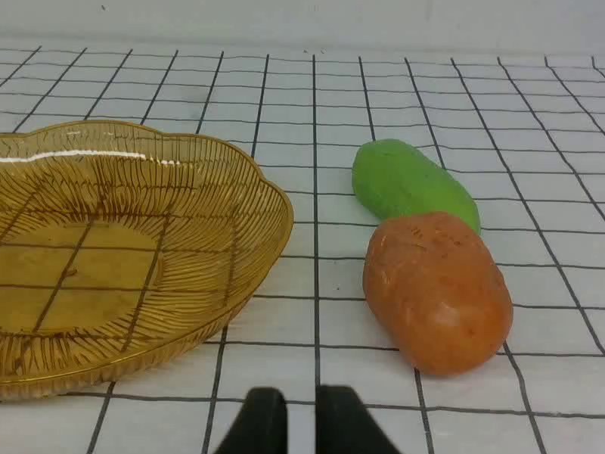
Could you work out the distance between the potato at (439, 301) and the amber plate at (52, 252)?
23.5 centimetres
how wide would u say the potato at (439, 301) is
6.2 centimetres
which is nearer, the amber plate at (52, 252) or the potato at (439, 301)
The potato
